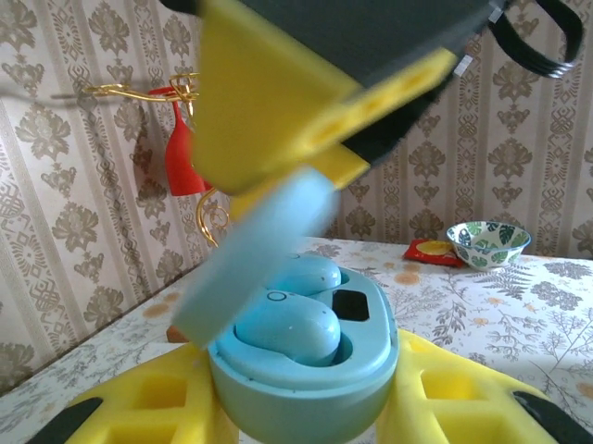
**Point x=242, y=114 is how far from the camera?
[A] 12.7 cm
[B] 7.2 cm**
[B] 7.2 cm

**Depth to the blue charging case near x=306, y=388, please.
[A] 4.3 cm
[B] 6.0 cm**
[B] 6.0 cm

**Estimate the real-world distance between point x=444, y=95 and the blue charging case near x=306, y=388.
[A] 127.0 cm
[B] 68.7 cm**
[B] 68.7 cm

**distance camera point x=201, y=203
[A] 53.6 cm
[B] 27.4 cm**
[A] 53.6 cm

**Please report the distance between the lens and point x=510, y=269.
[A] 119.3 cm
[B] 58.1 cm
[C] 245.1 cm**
[B] 58.1 cm

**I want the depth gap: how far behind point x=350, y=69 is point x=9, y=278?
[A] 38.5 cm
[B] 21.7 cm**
[A] 38.5 cm

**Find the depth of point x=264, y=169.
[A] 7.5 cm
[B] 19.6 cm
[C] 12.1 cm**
[A] 7.5 cm

